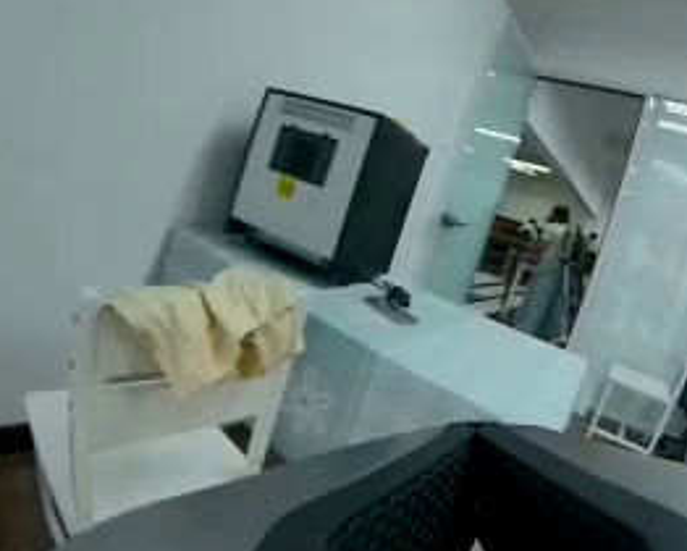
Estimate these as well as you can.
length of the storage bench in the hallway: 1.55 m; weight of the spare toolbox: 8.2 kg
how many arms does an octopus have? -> eight
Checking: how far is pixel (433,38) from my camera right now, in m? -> 1.74
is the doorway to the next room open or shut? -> it's open.
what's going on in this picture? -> it's a tilted view of a white room with a boxy grey and black machine on a table, a pale yellow cloth over a white chair, a dark basket-like container up close, and people in the room beyond.
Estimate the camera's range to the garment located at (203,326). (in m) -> 0.53
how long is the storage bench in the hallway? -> 1.55 m
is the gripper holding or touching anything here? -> no gripper is visible, and nothing can be seen being held.
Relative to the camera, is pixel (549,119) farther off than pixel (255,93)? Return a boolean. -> True
